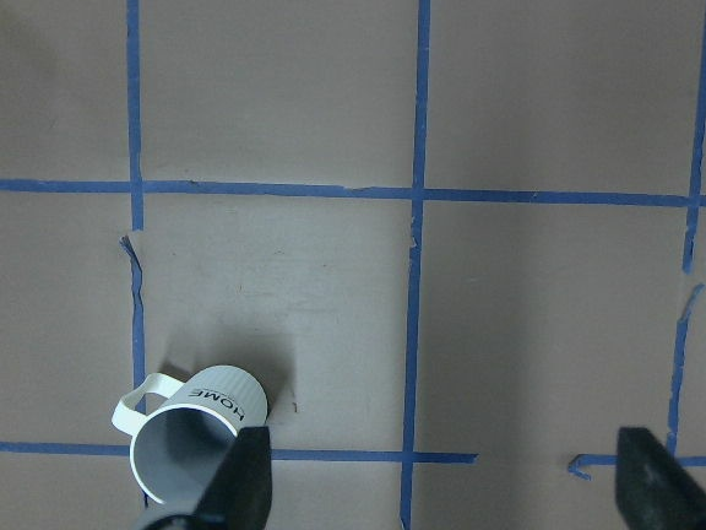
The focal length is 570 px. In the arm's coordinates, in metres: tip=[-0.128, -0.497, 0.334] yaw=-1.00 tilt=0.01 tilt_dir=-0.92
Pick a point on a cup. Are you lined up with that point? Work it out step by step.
Cup: at (180, 443)
Going straight down, the gripper lands at: (405, 262)
Gap right in the picture ≈ -0.189 m
Gap up in the picture ≈ -0.143 m
Picture right, in the arm's axes = (cos(yaw), sin(yaw)) = (cos(-1.00), sin(-1.00)) = (0.540, -0.841)
Picture up, in the arm's axes = (-sin(yaw), cos(yaw)) = (0.841, 0.540)
Move = gap right × picture right + gap up × picture up = -0.189 × (0.540, -0.841) + (-0.143) × (0.841, 0.540) = (-0.222, 0.082) m
New position = tip + move = (-0.128, -0.497) + (-0.222, 0.082) = (-0.350, -0.415) m
Distance to move = √((-0.222)² + 0.082²) = 0.237 m
Lined up (within 0.02 m)? 0.237 ≥ 0.02, so no
